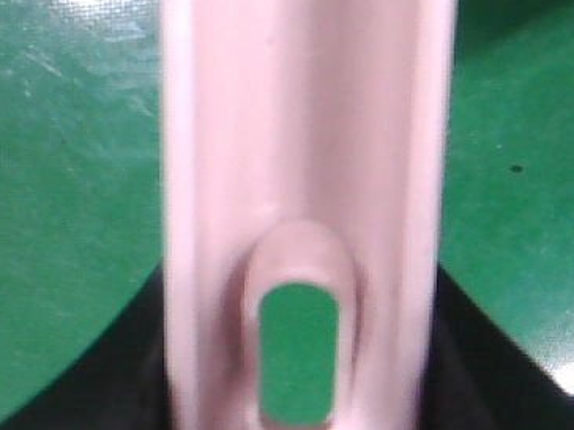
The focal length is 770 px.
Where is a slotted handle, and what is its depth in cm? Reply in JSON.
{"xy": [305, 2], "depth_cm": 11.0}
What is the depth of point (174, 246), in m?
0.095
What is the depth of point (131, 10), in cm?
17.1
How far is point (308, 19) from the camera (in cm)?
11.0
